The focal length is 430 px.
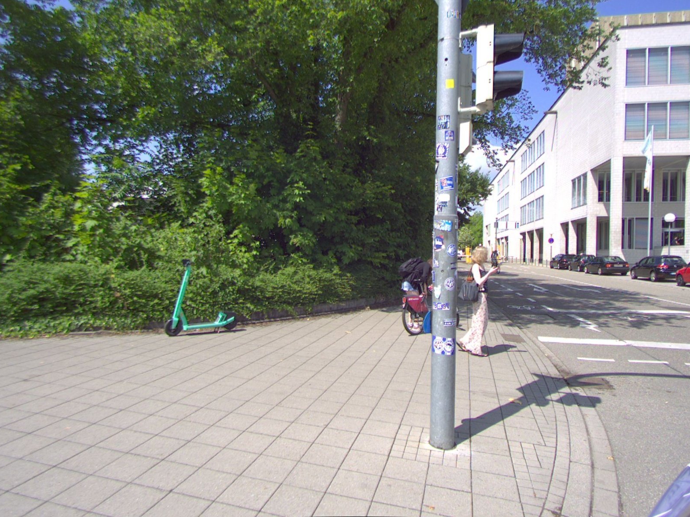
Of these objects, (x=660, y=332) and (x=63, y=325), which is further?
(x=660, y=332)

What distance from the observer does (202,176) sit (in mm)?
9909

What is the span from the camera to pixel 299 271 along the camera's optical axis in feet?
30.6

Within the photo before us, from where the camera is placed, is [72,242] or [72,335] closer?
[72,335]

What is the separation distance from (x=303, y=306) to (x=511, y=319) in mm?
4835

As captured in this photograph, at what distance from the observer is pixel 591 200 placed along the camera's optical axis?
128ft

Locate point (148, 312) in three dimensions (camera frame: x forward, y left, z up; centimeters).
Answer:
(716, 322, -86)

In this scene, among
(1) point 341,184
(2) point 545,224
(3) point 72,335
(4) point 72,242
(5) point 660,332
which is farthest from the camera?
(2) point 545,224

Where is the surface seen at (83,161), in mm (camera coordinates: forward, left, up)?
(12257, 7373, 2637)

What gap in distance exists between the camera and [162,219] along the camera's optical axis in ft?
36.0

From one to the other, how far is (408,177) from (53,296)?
8.10 m

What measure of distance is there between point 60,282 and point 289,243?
447 centimetres

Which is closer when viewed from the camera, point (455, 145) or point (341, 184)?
point (455, 145)

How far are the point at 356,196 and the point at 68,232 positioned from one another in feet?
20.0

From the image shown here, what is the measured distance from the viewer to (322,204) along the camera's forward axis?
1014 centimetres

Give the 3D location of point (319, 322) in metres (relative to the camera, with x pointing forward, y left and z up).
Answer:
(8.37, 0.49, -1.19)

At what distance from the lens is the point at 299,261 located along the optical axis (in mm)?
9417

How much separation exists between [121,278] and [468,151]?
6015mm

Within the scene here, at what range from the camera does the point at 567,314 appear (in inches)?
417

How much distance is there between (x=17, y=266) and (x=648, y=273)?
29.5 meters

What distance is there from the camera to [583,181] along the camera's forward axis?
41.0 metres

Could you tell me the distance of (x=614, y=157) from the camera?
33949 millimetres

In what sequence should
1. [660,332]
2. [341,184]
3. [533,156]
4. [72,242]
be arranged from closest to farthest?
[72,242], [660,332], [341,184], [533,156]
